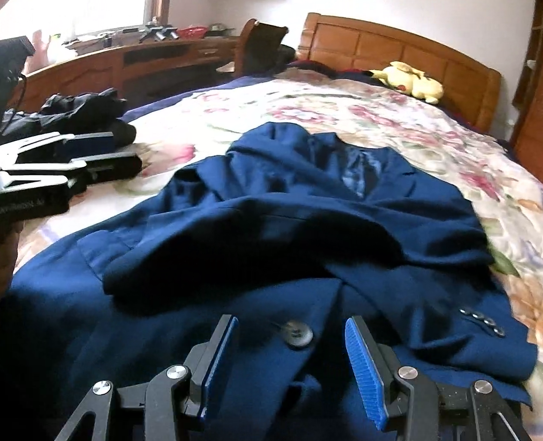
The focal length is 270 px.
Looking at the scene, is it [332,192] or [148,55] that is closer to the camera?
[332,192]

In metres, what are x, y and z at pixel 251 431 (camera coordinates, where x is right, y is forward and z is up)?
(-0.013, 0.103, -0.105)

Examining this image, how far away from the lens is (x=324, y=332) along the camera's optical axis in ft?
0.52

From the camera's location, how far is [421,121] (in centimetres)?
105.6

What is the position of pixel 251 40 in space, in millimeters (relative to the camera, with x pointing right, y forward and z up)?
(-122, 1165, 955)

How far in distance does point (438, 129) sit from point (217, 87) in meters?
0.99

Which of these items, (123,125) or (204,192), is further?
(123,125)

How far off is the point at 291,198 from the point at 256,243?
0.05 metres

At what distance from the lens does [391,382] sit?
0.06m

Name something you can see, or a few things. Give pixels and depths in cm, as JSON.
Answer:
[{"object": "desk", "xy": [131, 61], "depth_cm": 106.9}, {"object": "dark button", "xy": [296, 333], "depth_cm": 15.2}, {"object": "navy blue suit jacket", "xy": [315, 228], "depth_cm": 21.4}, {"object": "floral bedspread", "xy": [443, 134], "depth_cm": 93.3}]

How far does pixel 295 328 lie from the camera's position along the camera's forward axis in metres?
0.15

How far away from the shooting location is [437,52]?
1.23m

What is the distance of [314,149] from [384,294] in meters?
0.32

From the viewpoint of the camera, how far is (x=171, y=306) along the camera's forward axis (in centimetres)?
16.4

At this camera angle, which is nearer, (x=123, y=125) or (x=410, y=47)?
(x=123, y=125)

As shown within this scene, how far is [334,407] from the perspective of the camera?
0.13m

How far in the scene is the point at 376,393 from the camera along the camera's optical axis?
6.3cm
